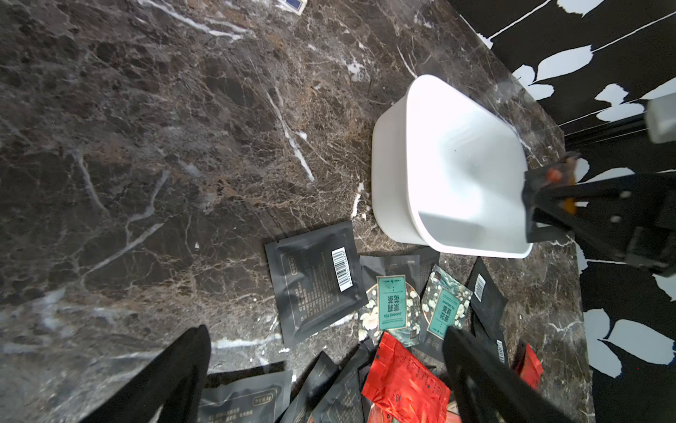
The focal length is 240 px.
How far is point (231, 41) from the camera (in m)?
0.200
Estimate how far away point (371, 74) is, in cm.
28.5
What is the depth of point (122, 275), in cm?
14.4
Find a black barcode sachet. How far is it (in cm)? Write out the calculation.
Position in the image: (314, 282)
Edges: (305, 232), (327, 326)
Apparent size = sqrt((327 - 305)**2 + (326 - 232)**2) = 97 px
True size ~ 8.0 cm
Distance = focal length * true size / apparent size = 240 * 8.0 / 97 = 19.8 cm
